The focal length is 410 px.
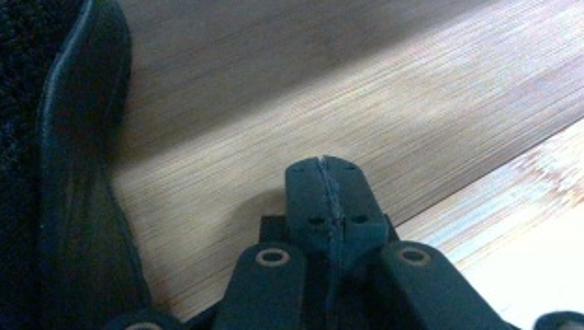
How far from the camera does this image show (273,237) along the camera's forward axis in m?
0.09

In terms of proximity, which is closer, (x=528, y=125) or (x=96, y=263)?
(x=96, y=263)

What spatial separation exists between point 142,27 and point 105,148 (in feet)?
0.21

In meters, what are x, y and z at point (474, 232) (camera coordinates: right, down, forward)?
(0.050, 0.018, 0.111)

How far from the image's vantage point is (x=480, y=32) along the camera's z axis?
156 millimetres

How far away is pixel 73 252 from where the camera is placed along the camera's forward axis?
0.254 ft

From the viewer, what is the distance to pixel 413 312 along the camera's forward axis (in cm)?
5.9

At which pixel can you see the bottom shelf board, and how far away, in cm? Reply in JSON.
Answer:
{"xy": [334, 77], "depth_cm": 14.6}

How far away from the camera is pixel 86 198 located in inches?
3.49

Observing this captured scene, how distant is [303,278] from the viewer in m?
0.07

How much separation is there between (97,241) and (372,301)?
0.06 metres

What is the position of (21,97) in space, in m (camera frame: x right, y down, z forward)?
(-0.061, -0.015, 0.089)

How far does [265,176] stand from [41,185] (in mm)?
60

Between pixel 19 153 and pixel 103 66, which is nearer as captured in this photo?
pixel 19 153

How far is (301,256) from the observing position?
71mm

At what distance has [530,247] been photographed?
0.356 ft

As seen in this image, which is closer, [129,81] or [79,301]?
[79,301]

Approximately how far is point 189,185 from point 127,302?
4.4 cm
